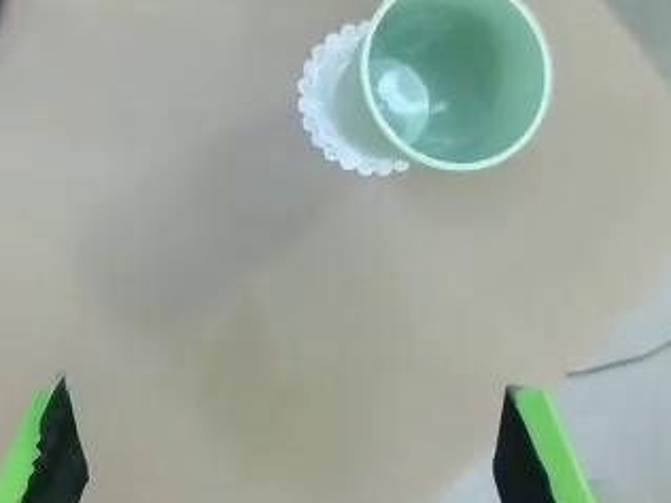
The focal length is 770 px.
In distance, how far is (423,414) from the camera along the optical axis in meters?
0.51

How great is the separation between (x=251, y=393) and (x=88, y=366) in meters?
0.11

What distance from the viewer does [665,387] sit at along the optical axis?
4.981 ft

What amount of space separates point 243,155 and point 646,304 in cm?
124.5

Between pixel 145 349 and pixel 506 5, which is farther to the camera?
pixel 145 349

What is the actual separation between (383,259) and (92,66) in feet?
0.72

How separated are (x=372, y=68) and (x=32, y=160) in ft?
0.73

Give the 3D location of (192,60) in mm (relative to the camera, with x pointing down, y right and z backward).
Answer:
(-118, -88, -462)

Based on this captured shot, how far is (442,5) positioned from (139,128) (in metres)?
0.21

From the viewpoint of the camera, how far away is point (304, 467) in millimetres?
498

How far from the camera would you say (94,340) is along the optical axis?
0.47 metres

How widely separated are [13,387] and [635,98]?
46.5cm

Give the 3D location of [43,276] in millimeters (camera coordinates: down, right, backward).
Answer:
(18, -183, -461)

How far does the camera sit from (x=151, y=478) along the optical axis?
0.48 m

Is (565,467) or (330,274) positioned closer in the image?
(565,467)

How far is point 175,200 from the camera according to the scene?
0.47 metres

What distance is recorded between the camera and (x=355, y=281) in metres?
0.49

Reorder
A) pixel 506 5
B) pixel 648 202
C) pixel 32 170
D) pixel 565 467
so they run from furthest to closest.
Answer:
pixel 648 202, pixel 32 170, pixel 506 5, pixel 565 467

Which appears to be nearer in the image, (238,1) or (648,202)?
(238,1)

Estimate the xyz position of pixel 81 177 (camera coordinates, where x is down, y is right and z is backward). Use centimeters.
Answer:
(-4.5, -15.7, -45.9)

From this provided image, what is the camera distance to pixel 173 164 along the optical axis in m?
0.47

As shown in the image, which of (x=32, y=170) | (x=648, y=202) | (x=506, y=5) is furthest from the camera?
(x=648, y=202)

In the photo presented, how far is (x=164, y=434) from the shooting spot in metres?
0.48
